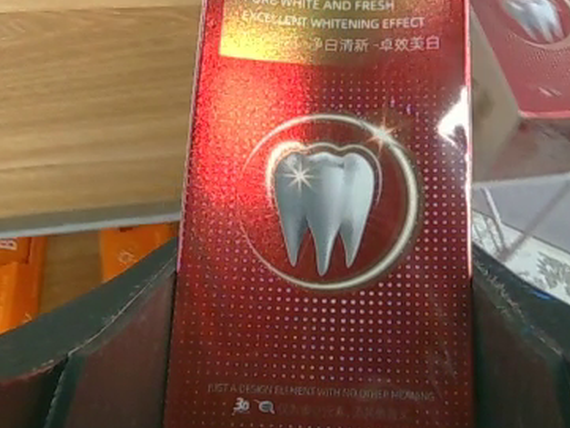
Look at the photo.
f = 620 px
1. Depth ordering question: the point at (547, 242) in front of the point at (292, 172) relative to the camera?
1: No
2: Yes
1
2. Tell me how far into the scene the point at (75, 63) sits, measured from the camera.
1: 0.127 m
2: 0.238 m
2
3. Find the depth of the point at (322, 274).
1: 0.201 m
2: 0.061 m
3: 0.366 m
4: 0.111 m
4
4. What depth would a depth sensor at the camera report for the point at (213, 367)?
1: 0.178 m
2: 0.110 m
2
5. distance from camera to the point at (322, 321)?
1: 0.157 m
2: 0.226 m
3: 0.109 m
3
